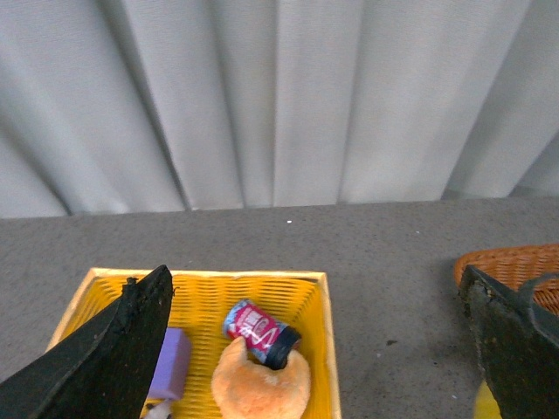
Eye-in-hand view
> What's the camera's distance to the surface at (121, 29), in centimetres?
I'd say 33.8 cm.
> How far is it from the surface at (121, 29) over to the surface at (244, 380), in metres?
The distance is about 0.360 m.
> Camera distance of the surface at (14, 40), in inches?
About 13.2 in.
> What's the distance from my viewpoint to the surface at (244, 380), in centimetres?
Somewhere near 33.1 cm.
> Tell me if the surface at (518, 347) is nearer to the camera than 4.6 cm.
no
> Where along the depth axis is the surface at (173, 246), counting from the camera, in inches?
Estimated at 19.6 in.
